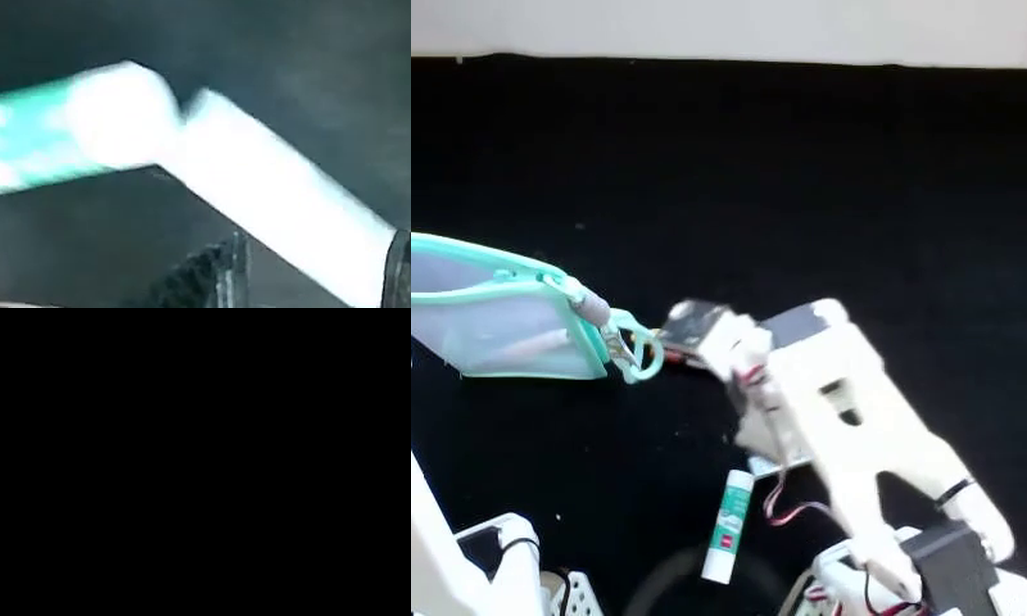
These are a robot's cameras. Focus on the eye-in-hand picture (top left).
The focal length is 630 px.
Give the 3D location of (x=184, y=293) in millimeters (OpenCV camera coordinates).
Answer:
(-4, 26, 117)

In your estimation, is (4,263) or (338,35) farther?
(4,263)

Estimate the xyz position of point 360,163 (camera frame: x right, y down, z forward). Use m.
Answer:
(0.038, 0.002, 0.153)

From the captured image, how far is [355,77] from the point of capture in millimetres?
142

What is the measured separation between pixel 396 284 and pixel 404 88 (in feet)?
0.157

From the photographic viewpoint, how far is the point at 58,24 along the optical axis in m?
0.147

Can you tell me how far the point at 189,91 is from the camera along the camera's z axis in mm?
150

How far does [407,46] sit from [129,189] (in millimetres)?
82

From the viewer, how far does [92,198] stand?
0.580ft

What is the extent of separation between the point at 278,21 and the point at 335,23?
0.50 inches

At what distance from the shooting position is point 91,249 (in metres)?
0.187

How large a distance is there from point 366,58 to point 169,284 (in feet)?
0.218

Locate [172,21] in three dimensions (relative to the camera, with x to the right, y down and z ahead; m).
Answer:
(-0.007, -0.030, 0.144)

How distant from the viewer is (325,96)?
146 millimetres

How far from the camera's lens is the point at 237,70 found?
0.145 meters

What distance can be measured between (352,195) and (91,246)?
3.06 inches

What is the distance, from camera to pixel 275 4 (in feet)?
0.450

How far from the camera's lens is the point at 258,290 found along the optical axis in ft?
0.598

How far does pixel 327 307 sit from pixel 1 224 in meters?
0.096

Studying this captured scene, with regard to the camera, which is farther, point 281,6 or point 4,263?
point 4,263
